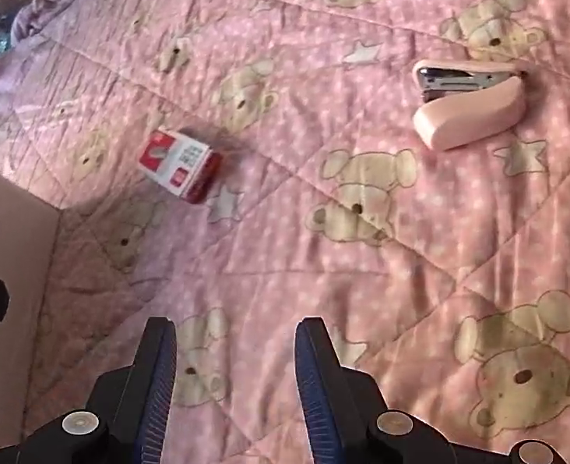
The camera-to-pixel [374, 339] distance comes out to 8.4 inches.
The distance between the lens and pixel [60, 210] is 15.7 inches.
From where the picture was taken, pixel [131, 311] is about 11.8 inches away.
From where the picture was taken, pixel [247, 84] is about 13.1 inches away.
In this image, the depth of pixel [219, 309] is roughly 10.4 inches.
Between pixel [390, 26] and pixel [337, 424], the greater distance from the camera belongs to pixel [390, 26].
